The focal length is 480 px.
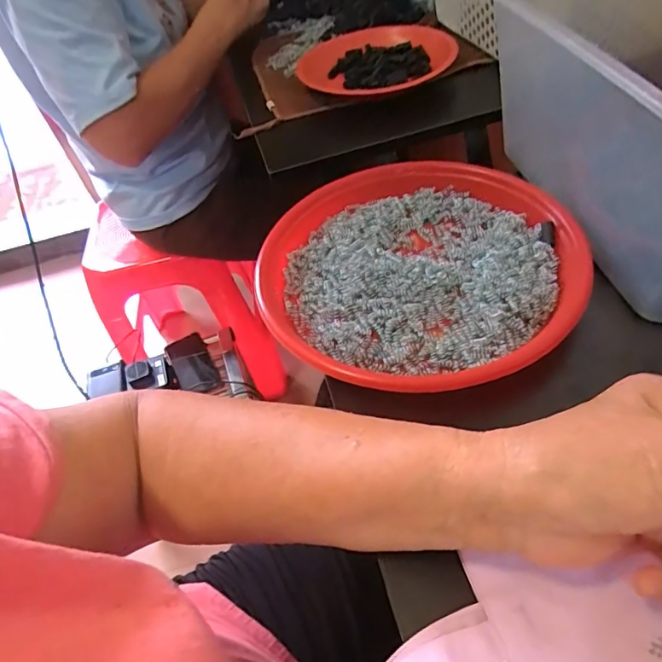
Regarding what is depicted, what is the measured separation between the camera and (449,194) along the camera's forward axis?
0.434 m

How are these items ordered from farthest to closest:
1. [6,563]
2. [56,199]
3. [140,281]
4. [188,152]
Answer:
[56,199] > [140,281] > [188,152] > [6,563]

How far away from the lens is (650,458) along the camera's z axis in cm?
17.3

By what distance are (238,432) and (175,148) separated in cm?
69.6

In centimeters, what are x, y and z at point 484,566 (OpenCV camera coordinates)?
(7.6, 11.7, 23.8)

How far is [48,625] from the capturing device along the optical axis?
174 millimetres

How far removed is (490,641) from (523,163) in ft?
1.320

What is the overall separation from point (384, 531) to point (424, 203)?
11.70 inches

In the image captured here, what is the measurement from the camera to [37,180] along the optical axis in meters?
2.384

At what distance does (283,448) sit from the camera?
0.814 feet

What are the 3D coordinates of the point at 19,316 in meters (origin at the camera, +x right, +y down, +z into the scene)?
(-1.137, -0.051, 1.759)

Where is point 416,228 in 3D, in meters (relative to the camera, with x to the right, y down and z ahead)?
(0.074, -0.089, 0.416)

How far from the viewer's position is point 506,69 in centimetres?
42.7

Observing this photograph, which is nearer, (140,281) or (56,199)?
(140,281)

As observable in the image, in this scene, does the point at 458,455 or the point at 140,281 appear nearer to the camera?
the point at 458,455

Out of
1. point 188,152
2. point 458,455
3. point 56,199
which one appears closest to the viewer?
point 458,455

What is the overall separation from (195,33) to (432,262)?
508 millimetres

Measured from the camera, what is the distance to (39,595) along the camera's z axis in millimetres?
176

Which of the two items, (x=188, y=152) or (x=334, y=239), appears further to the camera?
(x=188, y=152)

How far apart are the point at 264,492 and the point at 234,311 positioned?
34.77 inches

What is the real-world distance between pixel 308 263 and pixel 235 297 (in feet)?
2.304

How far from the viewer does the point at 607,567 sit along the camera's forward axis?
0.753ft

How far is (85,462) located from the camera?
248 mm
